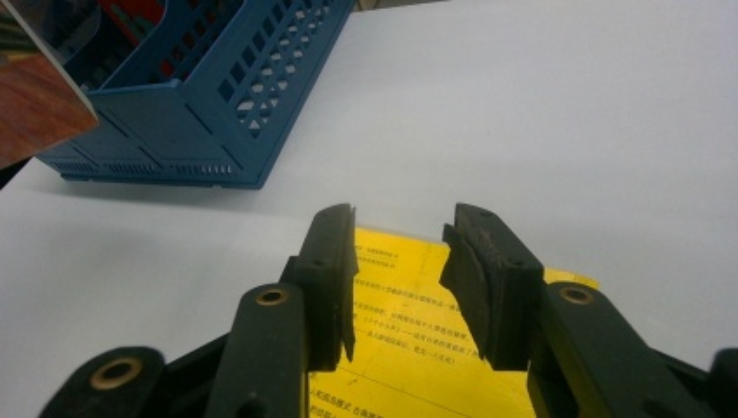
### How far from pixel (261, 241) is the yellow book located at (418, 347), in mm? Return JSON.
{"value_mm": 133}

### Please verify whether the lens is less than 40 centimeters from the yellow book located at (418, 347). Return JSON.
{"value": true}

